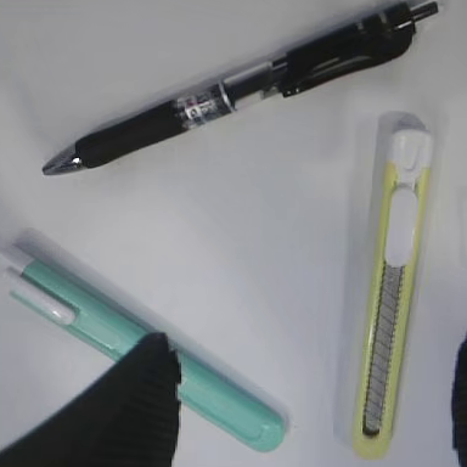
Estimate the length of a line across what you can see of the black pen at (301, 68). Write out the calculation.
True size ≈ 14.7 cm
Edges: (51, 176), (438, 10)
Size in pixels = √((438 − 51)² + (176 − 10)²) = 421 px
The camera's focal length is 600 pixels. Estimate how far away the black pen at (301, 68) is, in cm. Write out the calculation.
Distance from the camera = focal length × true size / size in pixels = 600 × 14.7 / 421 = 21.0 cm
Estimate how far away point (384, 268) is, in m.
0.214
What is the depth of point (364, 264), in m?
0.223
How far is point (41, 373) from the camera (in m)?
0.243
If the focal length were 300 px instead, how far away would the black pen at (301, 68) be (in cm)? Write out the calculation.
Distance from the camera = focal length × true size / size in pixels = 300 × 14.7 / 421 = 10.5 cm
